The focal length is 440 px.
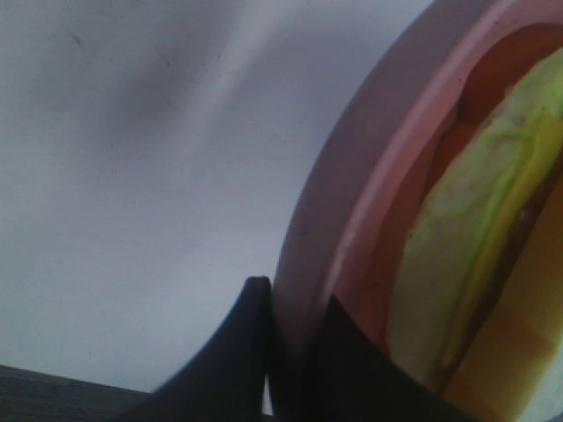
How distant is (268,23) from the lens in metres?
0.268

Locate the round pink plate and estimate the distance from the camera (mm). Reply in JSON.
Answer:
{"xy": [352, 176], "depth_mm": 80}

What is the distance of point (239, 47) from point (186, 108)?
4.8cm

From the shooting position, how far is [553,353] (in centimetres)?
11.8

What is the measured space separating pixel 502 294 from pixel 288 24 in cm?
21.0

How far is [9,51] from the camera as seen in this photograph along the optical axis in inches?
7.87

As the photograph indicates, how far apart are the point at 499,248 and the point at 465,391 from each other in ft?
0.135

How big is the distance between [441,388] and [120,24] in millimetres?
212

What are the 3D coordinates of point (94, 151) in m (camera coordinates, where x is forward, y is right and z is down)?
(0.233, -0.099, -0.022)

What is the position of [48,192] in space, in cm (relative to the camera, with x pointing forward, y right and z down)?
(22.7, -11.9, -0.1)

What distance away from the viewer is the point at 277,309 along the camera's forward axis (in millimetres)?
92

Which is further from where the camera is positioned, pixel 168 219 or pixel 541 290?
pixel 168 219

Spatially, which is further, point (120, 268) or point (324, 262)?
point (120, 268)

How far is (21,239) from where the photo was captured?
8.89 inches

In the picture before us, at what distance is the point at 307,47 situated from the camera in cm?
28.9

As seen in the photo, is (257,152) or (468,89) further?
(257,152)

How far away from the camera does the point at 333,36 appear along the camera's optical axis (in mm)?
299

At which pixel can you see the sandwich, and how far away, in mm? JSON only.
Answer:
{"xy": [475, 265], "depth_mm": 124}

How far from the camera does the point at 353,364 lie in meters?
0.075
